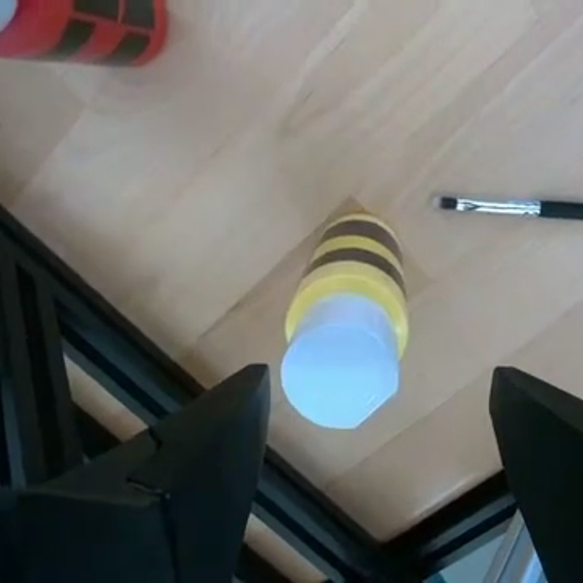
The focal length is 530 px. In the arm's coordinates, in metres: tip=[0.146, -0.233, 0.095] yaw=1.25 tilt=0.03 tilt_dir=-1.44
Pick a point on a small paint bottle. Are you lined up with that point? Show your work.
Small paint bottle: pixel (348, 308)
Where the gripper would land: (376, 369)
Gap right in the image ~ -0.006 m
Gap up in the image ~ 0.009 m
Image right, in the arm's axes = (cos(yaw), sin(yaw)) = (cos(1.25), sin(1.25)) = (0.315, 0.949)
Image up, in the arm's axes = (-sin(yaw), cos(yaw)) = (-0.949, 0.315)
Move = gap right * image right + gap up * image up = -0.006 * (0.315, 0.949) + 0.009 * (-0.949, 0.315) = (-0.010, -0.003) m
New position = tip + move = (0.146, -0.233) + (-0.010, -0.003) = (0.136, -0.236) m
Distance to move = sqrt((-0.010)**2 + (-0.003)**2) = 0.010 m
Lined up (within 0.02 m)? 0.010 < 0.02, so yes
